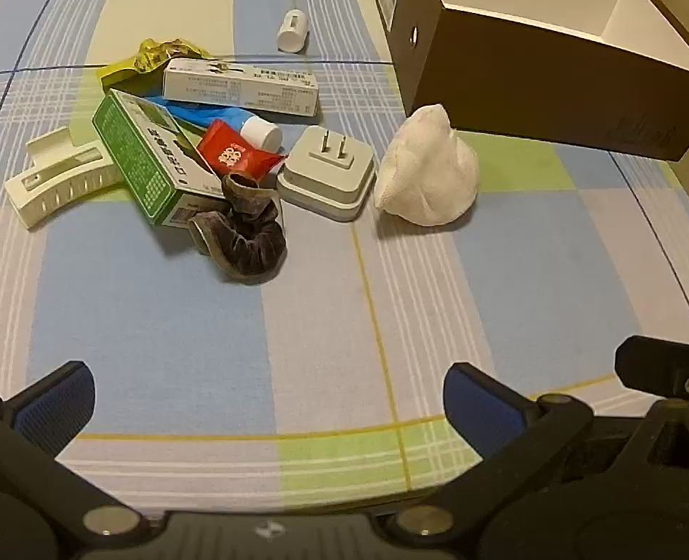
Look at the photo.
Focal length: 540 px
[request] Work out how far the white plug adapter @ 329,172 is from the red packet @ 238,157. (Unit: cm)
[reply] 6.6cm
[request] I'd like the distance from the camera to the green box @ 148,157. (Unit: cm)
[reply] 31.5cm
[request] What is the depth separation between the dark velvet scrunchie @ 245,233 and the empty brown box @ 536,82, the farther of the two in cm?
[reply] 8.4cm
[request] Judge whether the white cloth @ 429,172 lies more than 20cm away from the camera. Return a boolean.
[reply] true
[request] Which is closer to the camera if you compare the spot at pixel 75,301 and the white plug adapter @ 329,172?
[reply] the spot at pixel 75,301
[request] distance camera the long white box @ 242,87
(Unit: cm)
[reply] 40.5cm
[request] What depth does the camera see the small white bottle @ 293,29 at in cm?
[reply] 47.1cm
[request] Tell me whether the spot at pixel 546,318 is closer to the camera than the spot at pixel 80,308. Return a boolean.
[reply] false
